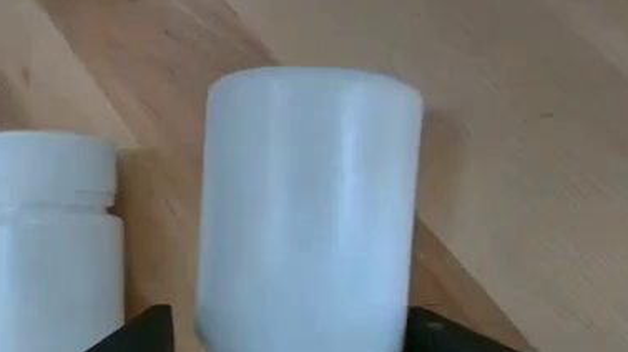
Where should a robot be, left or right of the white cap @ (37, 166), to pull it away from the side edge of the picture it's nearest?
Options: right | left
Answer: right
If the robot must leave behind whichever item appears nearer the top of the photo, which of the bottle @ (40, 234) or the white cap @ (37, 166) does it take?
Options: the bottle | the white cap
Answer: the bottle
